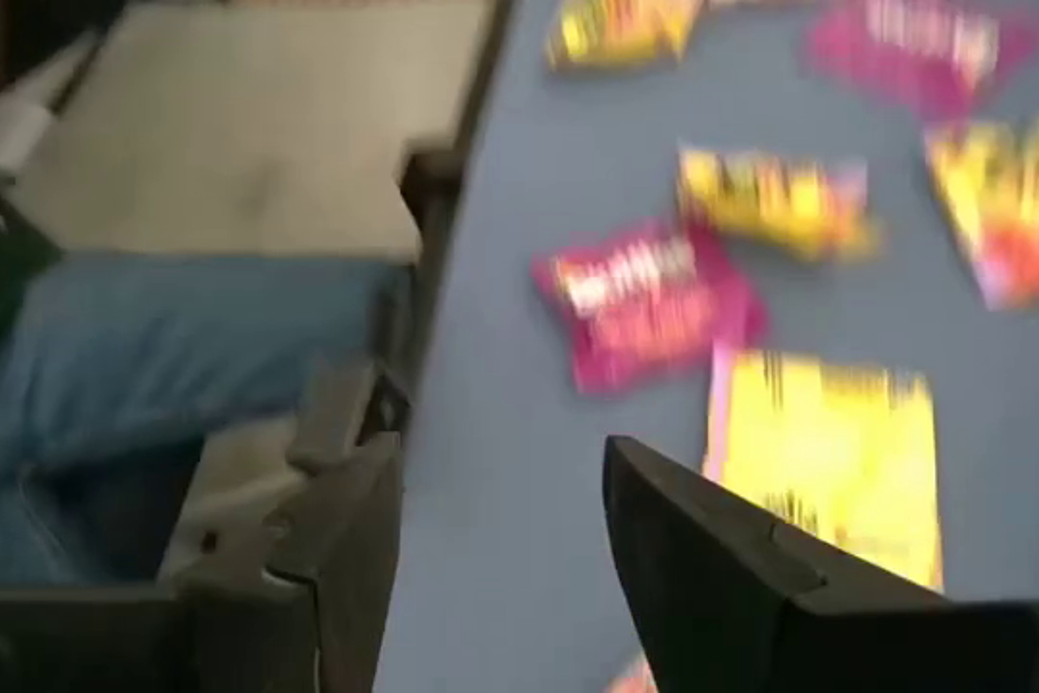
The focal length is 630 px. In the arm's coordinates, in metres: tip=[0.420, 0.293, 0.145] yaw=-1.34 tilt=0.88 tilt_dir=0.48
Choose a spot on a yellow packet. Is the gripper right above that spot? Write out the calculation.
Yellow packet: at (822, 462)
Spot straight below the gripper: (587, 572)
Gap right in the picture ~ 0.086 m
Gap up in the picture ~ 0.033 m
Picture right, in the arm's axes = (cos(yaw), sin(yaw)) = (cos(-1.34), sin(-1.34)) = (0.229, -0.973)
Picture up, in the arm's axes = (-sin(yaw), cos(yaw)) = (0.973, 0.229)
Move = gap right * picture right + gap up * picture up = 0.086 * (0.229, -0.973) + 0.033 * (0.973, 0.229) = (0.052, -0.076) m
Target = tip + move = (0.420, 0.293) + (0.052, -0.076) = (0.472, 0.217) m
Length of the move = sqrt(0.052**2 + (-0.076)**2) = 0.092 m
Lined up (within 0.02 m)? 0.092 >= 0.02, so no
